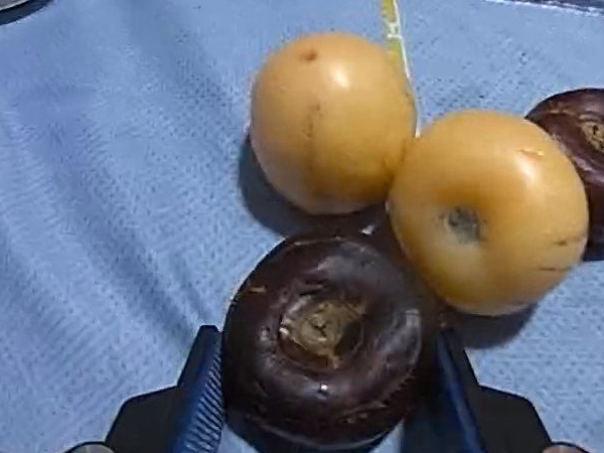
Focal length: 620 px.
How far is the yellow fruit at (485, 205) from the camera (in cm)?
12.5
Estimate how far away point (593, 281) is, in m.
0.14
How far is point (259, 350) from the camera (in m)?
0.11
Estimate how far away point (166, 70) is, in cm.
17.4
